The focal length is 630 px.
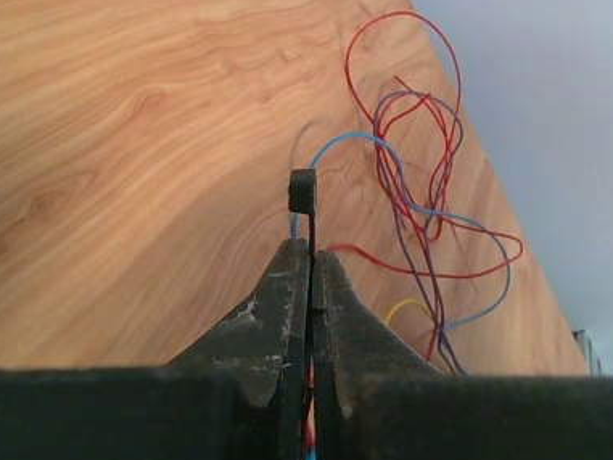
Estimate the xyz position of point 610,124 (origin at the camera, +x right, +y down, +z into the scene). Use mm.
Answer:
(307, -106, 622)

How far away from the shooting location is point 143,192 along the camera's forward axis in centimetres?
19.9

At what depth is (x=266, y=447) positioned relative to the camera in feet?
0.161

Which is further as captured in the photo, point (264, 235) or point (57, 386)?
point (264, 235)

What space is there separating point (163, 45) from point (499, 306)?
345mm

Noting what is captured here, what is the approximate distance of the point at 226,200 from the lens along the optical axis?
0.234 metres

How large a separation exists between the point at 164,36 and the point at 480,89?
480mm

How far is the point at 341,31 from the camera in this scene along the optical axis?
1.280 ft

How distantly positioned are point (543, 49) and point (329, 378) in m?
0.616

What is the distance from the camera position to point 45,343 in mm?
155

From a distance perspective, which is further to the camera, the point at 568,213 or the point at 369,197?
the point at 568,213

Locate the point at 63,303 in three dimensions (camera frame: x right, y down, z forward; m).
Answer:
(-0.062, 0.019, 0.163)

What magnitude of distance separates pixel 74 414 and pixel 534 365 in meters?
0.526

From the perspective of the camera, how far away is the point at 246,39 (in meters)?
0.285

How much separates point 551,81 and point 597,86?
4.4cm

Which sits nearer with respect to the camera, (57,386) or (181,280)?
(57,386)

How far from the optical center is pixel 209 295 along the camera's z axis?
0.690 feet

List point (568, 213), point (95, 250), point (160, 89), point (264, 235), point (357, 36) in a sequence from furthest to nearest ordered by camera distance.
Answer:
point (568, 213)
point (357, 36)
point (264, 235)
point (160, 89)
point (95, 250)

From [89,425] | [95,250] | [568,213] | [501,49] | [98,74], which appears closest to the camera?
[89,425]

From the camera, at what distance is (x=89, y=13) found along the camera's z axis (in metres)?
0.202

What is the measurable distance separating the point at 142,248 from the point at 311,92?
16.3 centimetres

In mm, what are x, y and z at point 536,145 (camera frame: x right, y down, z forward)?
(243, -89, 655)

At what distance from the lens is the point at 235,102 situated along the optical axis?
0.854ft
